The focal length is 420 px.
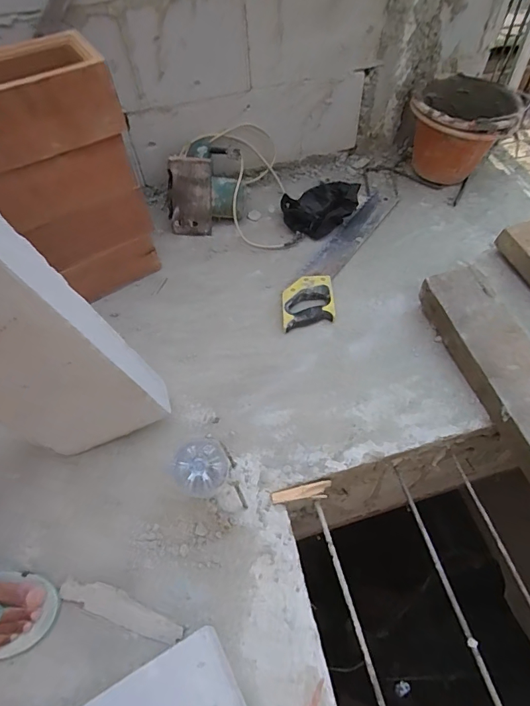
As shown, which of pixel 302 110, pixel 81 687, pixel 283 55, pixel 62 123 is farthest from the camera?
pixel 302 110

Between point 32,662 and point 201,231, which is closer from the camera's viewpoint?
point 32,662

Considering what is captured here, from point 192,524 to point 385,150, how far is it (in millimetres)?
1100

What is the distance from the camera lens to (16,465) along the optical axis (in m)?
0.754

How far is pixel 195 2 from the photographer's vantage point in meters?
0.869

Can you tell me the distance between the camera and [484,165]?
1.150 metres

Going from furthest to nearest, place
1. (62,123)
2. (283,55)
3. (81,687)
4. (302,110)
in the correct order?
(302,110) > (283,55) > (62,123) > (81,687)

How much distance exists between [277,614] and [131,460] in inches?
13.56

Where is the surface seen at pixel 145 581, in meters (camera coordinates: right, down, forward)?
(-0.180, 0.344, 0.630)

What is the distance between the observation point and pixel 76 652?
1.929 ft

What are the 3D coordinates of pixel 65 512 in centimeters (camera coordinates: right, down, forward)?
(-33.8, 27.2, 71.1)

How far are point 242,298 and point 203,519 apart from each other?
1.666 ft

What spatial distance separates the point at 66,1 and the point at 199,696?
3.777 feet

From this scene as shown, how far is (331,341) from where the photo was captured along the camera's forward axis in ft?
2.815

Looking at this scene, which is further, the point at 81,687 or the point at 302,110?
the point at 302,110

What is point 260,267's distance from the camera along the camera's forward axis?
1.031 m

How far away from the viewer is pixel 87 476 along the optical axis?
74.1cm

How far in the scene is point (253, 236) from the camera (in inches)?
41.97

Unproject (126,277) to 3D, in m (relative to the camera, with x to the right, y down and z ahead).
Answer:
(-0.315, -0.172, 0.949)

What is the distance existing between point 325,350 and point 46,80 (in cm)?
64.3

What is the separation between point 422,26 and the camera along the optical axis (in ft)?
3.203

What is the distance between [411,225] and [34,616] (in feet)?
3.568

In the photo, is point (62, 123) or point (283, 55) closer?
point (62, 123)
